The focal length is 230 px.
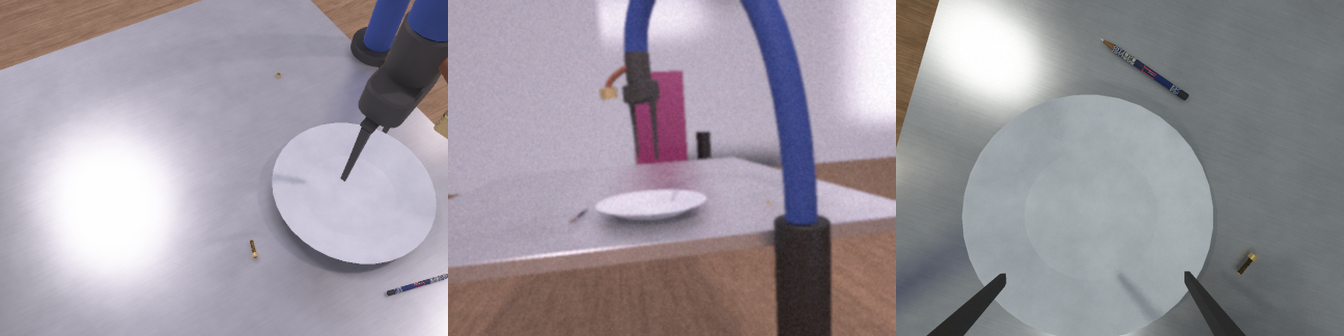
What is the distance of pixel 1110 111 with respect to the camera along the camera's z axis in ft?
0.744

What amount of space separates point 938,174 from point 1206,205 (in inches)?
10.94

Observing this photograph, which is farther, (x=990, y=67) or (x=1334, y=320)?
(x=1334, y=320)

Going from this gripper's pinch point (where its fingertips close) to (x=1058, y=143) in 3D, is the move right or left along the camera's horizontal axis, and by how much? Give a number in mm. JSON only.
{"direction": "left", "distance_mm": 49}

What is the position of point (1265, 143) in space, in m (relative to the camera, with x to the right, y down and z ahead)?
(0.157, -0.026, 0.253)

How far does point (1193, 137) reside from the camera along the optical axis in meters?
0.250

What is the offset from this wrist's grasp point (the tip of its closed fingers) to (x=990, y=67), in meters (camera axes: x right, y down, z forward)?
(-0.119, -0.165, 0.104)

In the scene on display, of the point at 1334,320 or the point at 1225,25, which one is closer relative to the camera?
the point at 1225,25

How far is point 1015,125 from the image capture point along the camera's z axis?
0.222 metres

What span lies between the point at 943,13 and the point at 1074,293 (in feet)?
1.035

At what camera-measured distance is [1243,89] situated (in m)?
0.248

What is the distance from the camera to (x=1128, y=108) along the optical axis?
224 millimetres

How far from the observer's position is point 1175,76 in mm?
245

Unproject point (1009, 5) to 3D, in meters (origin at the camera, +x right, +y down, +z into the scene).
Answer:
(-0.111, -0.163, 0.235)

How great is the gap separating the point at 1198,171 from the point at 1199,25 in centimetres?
15.1

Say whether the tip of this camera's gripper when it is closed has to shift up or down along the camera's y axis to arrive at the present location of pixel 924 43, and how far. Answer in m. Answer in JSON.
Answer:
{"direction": "up", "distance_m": 0.490}

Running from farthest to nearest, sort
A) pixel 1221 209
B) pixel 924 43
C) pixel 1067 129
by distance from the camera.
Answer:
pixel 924 43 → pixel 1221 209 → pixel 1067 129

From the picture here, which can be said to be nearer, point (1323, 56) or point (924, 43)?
point (1323, 56)

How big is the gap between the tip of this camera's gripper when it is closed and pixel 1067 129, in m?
0.147

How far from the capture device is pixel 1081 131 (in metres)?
0.236

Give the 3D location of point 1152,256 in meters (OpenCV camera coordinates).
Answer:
(0.035, 0.095, 0.252)

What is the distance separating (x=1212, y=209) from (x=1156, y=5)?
0.702 ft

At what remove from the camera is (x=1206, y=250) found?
0.235m

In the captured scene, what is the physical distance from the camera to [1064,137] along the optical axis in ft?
0.777

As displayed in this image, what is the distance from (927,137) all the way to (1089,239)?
0.199 m

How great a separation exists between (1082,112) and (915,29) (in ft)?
3.185

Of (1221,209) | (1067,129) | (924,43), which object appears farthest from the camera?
(924,43)
